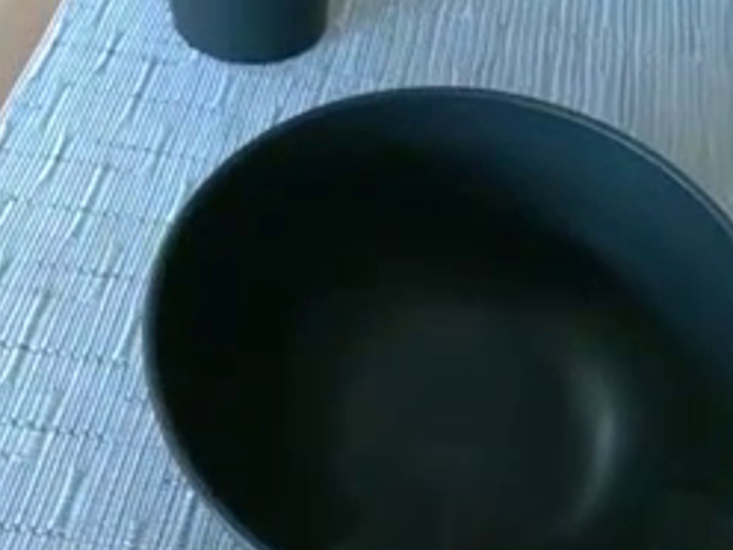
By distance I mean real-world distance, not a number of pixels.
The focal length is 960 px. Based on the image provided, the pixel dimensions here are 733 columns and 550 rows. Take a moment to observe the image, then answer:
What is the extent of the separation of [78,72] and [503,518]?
0.764 feet

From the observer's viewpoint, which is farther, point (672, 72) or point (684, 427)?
point (672, 72)

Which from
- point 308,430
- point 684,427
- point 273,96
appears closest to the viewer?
point 684,427

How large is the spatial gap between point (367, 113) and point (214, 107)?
0.393 ft

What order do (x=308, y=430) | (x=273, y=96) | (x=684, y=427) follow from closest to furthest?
(x=684, y=427) < (x=308, y=430) < (x=273, y=96)

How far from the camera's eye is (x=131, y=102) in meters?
0.370

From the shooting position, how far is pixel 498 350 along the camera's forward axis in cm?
29.0

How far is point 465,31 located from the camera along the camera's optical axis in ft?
1.336

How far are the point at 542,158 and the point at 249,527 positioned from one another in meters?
0.136

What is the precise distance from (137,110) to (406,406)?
6.30 inches

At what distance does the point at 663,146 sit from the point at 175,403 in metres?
0.236

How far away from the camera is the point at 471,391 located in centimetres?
28.5

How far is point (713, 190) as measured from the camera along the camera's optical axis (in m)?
0.360

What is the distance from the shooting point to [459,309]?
295mm

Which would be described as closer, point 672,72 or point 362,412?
point 362,412

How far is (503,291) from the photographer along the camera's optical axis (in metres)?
0.293

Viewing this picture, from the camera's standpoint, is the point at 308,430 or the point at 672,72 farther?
the point at 672,72

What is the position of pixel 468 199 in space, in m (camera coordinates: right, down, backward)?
(0.031, -0.022, -0.285)

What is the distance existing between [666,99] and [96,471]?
0.262 meters

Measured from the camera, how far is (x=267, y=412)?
0.268m

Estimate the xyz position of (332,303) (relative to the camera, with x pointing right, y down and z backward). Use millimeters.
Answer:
(-9, 9, -286)

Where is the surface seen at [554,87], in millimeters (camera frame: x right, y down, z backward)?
(77, -75, -391)

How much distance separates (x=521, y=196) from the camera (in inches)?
11.05
